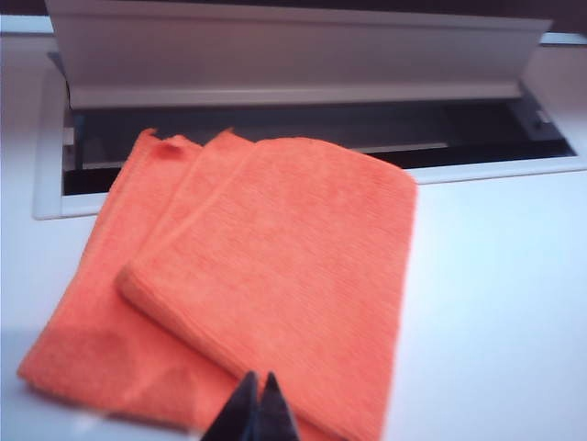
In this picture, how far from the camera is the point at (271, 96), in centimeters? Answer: approx. 31.8 cm
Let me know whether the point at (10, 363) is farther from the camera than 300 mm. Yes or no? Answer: no
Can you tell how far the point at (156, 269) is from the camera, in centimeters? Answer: approx. 19.1 cm
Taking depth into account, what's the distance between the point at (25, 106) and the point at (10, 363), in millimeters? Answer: approx. 161 mm
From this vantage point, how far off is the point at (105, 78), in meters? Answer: approx. 0.281 m
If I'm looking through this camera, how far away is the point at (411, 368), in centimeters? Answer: approx. 21.7 cm
